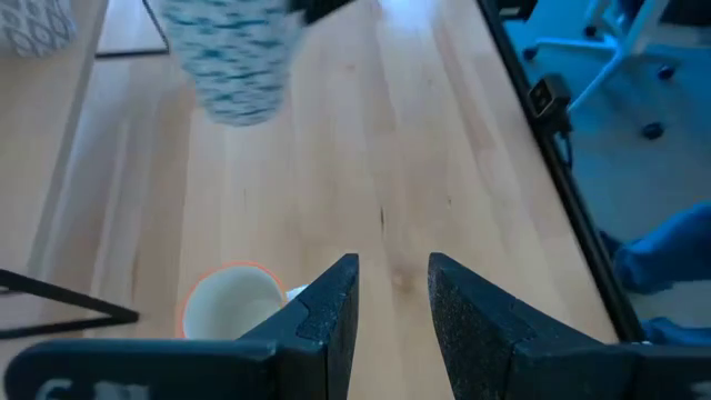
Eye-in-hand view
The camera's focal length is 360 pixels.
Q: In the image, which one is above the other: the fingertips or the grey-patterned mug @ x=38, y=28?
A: the grey-patterned mug @ x=38, y=28
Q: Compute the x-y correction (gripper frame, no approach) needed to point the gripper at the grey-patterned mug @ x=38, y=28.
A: 30 cm to the left; 9 cm up
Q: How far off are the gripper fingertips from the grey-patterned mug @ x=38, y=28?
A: 41 cm
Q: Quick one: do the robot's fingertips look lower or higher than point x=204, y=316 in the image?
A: higher
